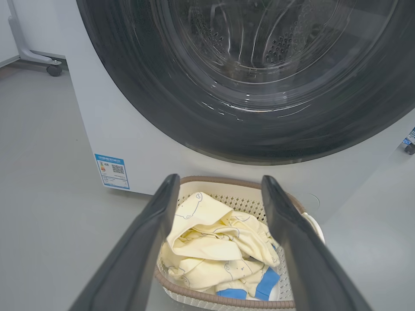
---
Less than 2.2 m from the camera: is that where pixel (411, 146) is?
Yes
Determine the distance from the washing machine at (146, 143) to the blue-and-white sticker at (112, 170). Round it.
0.14 m
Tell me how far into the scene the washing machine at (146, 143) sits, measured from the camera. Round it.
0.43 m
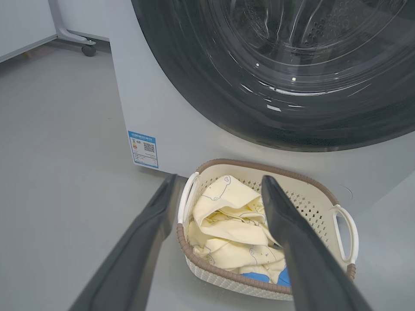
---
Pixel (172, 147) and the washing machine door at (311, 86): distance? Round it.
0.30 m
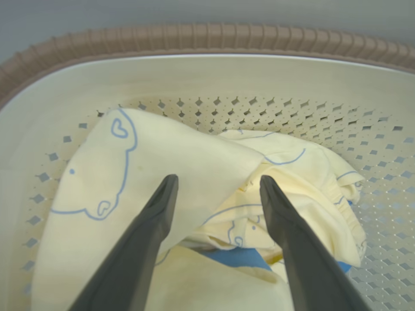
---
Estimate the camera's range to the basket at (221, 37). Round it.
0.10 m
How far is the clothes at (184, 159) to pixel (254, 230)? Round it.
0.08 m
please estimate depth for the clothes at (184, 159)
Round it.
0.12 m
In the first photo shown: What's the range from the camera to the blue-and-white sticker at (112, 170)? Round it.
0.50 m
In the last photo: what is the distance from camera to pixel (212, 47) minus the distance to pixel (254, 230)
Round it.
-0.05 m
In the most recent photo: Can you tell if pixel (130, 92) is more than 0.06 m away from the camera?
Yes
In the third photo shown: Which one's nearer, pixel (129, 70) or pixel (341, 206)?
Pixel (129, 70)
